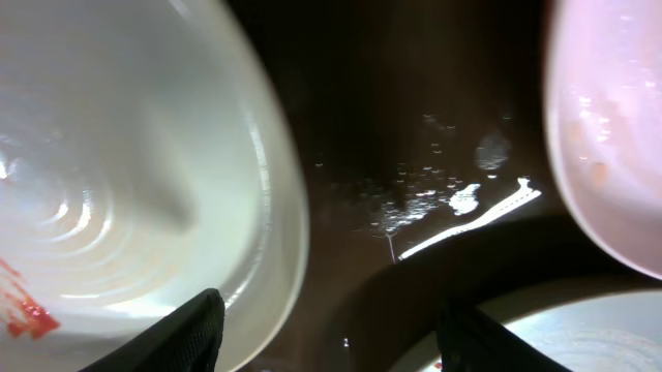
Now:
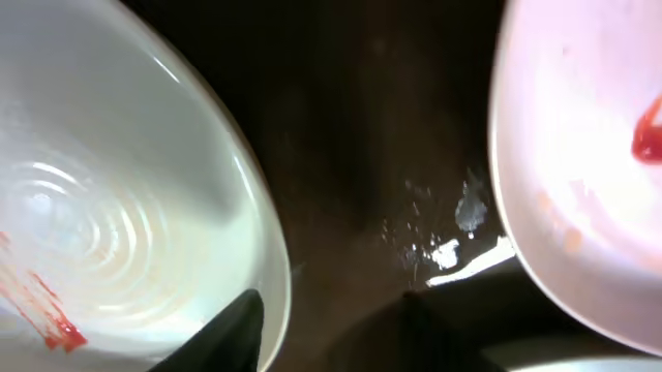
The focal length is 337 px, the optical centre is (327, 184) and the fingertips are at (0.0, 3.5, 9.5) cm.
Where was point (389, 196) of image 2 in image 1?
[410, 137]
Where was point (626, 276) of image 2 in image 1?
[646, 210]
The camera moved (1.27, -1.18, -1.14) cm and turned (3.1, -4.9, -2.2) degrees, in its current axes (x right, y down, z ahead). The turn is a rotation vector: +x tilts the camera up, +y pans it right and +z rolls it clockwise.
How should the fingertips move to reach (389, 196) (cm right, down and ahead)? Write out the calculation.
In image 1: (410, 137)
Lens distortion: small
Corrected for the turn = (410, 137) rotated by (-3.1, 4.9, 2.2) degrees = (442, 158)
Disparity in x = 442 − 389 = 53 px
Pixels from centre = 442 − 327 = 115 px
Depth = (focal length × move right − pixels from centre × move ahead) ÷ disparity = (337 × 1.27 − 115 × (-1.14)) ÷ 53 = (427.99 − (-131.1)) ÷ 53 = 559.09 ÷ 53 = 10.5 cm
Right of the camera = (x − centre x) × depth ÷ focal length = (389 − 327) × 10.5 ÷ 337 = 1.9 cm
Down from the camera = (y − centre y) × depth ÷ focal length = (196 − 184) × 10.5 ÷ 337 = 0.4 cm
From the fingertips = (right, down, depth) − fingertips = (1.9, 0.4, 10.5) − (0.0, 3.5, 9.5) = (1.9, -3.1, 1.0) cm
Is that point where the fingertips would close? no
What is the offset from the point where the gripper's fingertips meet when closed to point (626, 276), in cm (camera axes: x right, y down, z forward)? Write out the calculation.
In image 1: (646, 210)
Lens distortion: small
Corrected for the turn = (646, 210) rotated by (-3.1, 4.9, 2.2) degrees = (706, 246)
Disparity in x = 706 − 626 = 80 px
Pixels from centre = 706 − 327 = 379 px
Depth = (focal length × move right − pixels from centre × move ahead) ÷ disparity = (337 × 1.27 − 379 × (-1.14)) ÷ 80 = (427.99 − (-432.06)) ÷ 80 = 860.05 ÷ 80 = 10.8 cm
Right of the camera = (x − centre x) × depth ÷ focal length = (626 − 327) × 10.8 ÷ 337 = 9.6 cm
Down from the camera = (y − centre y) × depth ÷ focal length = (276 − 184) × 10.8 ÷ 337 = 2.9 cm
From the fingertips = (right, down, depth) − fingertips = (9.6, 2.9, 10.8) − (0.0, 3.5, 9.5) = (9.6, -0.6, 1.3) cm
Is that point where the fingertips would close? no
